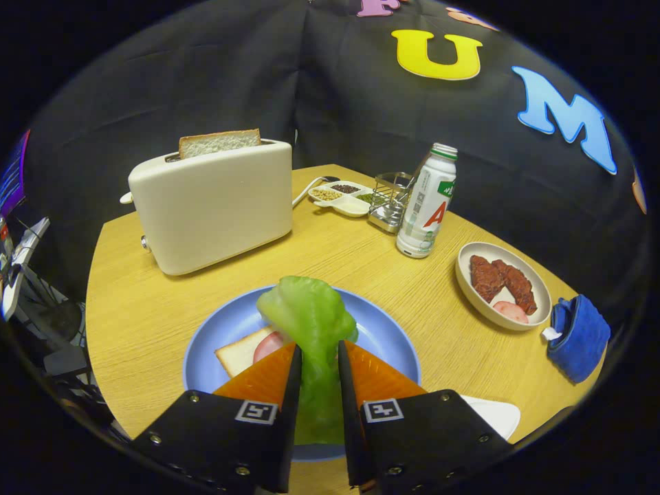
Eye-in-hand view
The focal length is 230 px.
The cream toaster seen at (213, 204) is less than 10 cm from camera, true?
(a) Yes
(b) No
(b)
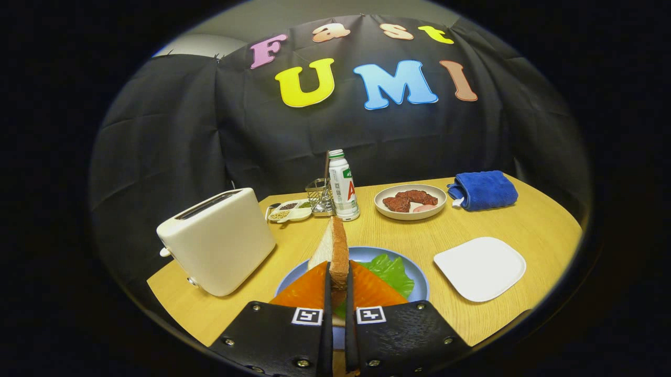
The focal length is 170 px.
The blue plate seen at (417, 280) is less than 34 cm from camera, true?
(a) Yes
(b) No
(a)
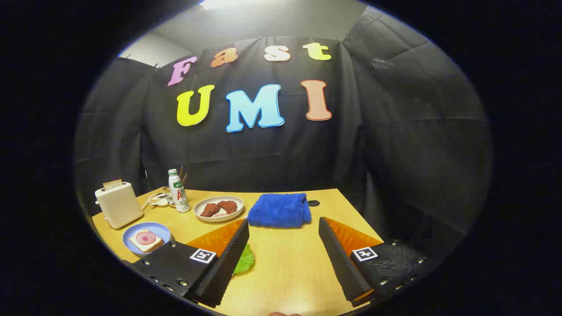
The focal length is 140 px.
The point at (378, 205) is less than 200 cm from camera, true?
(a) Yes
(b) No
(a)
